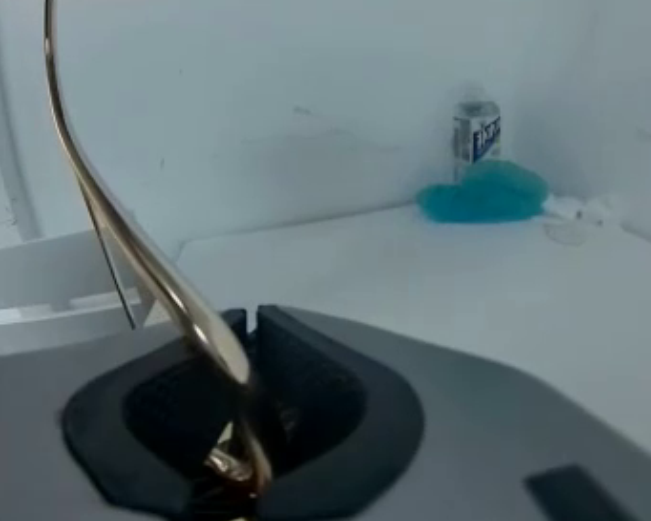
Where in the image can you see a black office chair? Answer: I don't see the black office chair anywhere in the frame.
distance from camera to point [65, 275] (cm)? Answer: 32.6 centimeters
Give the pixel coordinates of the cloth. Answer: [483, 193]
